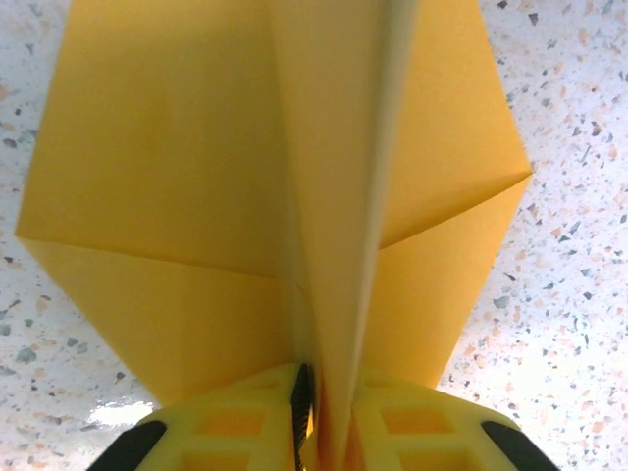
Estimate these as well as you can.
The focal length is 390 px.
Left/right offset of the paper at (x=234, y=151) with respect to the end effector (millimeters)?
Left: 18 millimeters.
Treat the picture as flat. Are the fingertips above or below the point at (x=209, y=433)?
Above.
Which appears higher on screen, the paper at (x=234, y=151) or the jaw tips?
The paper at (x=234, y=151).
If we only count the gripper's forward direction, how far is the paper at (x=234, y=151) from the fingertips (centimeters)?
1.1 centimeters.
